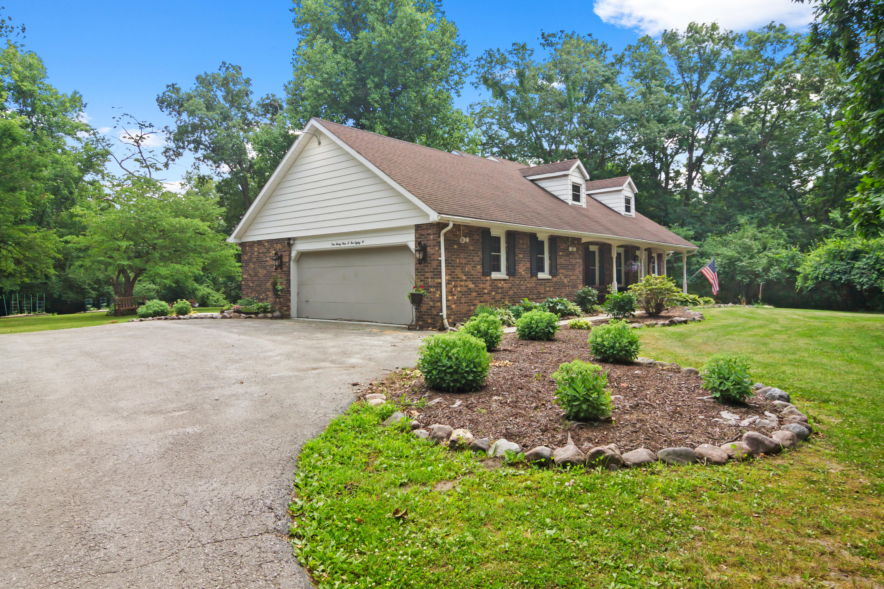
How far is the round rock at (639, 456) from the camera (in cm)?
384.8
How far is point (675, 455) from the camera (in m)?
3.898
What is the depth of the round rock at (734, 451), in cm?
403.1
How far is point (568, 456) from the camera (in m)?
3.832
